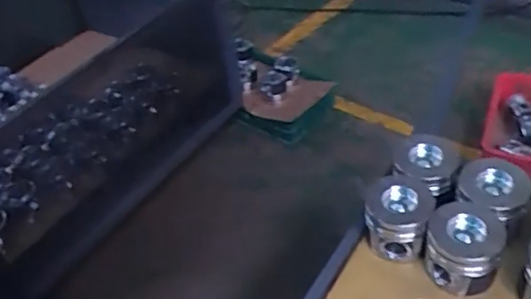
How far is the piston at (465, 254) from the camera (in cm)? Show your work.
Opposite edges: (465, 201), (465, 295)
Actual size ≈ 12.9 cm
Apparent size = 295 - 201 = 94 px
Focal length ≈ 550 px
Distance from the camera = focal length * actual size / apparent size = 550 * 12.9 / 94 = 75.5 cm
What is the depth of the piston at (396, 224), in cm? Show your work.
Opposite edges: (401, 175), (401, 262)
Actual size ≈ 12.8 cm
Apparent size = 262 - 175 = 87 px
Distance from the camera = focal length * actual size / apparent size = 550 * 12.8 / 87 = 80.9 cm
